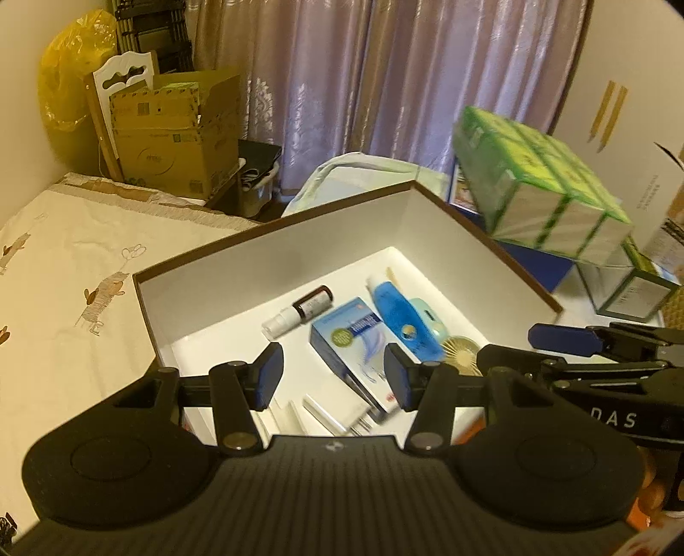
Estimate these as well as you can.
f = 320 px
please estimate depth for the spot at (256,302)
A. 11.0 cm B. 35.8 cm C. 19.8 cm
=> B.
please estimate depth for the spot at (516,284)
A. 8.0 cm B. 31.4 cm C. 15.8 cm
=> B.
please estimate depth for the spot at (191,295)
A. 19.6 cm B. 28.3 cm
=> B.
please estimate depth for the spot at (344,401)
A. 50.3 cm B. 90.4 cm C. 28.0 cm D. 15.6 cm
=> C.
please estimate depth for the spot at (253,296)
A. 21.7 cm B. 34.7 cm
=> B.
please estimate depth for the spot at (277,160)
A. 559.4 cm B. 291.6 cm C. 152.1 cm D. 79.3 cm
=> C.
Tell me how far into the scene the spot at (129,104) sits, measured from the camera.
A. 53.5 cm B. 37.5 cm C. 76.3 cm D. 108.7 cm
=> C.
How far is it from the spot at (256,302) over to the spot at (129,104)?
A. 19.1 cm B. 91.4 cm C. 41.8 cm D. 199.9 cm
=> B.
